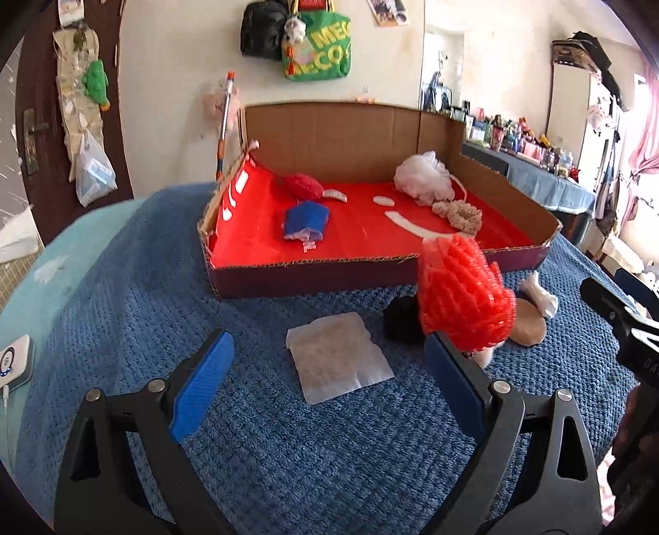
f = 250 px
3D dist the surface at column 163, row 152 to the surface at column 156, row 175 ... 5.7 inches
the surface at column 221, row 75 z distance from camera ... 36.7 inches
camera depth of the surface at column 407, row 224 ... 11.5 inches
the surface at column 163, row 152 depth (from camera) ... 43.4 inches
